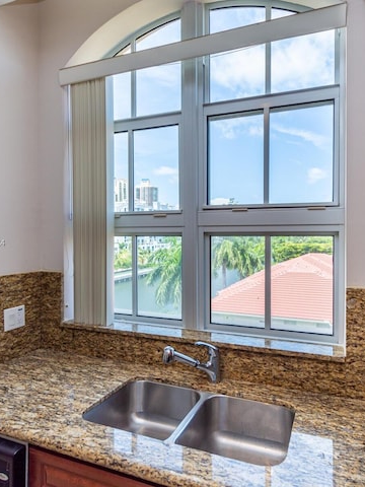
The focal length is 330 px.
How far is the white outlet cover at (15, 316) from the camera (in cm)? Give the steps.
Opposite edges: (24, 305), (4, 331)
True span ≈ 16.8 cm
Span in the image = √((24 − 4)² + (331 − 305)²) = 33 px
Distance = focal length × true span / span in the image = 330 × 16.8 / 33 = 168.0 cm
